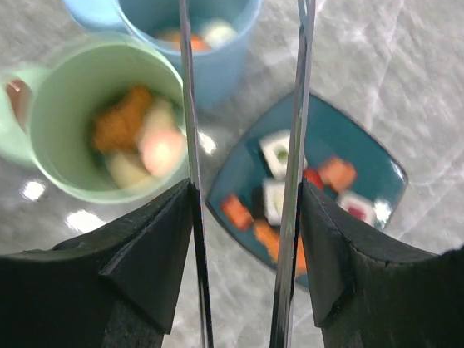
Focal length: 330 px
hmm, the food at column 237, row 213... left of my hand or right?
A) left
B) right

A) left

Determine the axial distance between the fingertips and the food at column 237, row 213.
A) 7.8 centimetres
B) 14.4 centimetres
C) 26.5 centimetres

A) 7.8 centimetres

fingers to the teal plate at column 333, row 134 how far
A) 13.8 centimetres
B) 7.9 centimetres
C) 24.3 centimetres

C) 24.3 centimetres

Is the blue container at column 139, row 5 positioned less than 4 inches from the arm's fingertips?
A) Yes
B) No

B) No

